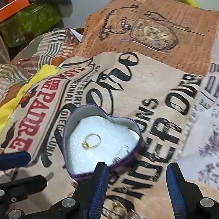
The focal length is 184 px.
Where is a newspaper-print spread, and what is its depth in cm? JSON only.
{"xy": [200, 92], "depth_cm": 27.7}
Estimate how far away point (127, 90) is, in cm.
29.0
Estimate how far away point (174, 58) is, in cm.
37.0
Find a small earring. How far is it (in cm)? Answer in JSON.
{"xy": [124, 148], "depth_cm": 22.1}
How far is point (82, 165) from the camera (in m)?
0.20
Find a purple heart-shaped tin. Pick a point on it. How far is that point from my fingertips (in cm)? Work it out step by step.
Where the fingertips would meet: pixel (136, 173), depth ≈ 12.9 cm
Purple heart-shaped tin: pixel (72, 122), depth ≈ 23.9 cm
Forward = object depth - fingertip depth = 23.9 - 12.9 = 11.0 cm
Right of the fingertips ≈ -8.6 cm
Down from the fingertips ≈ -3.7 cm
Straight-line distance = √(forward² + right² + down²) = √(11.0² + (-8.6)² + (-3.7)²) = 14.4 cm
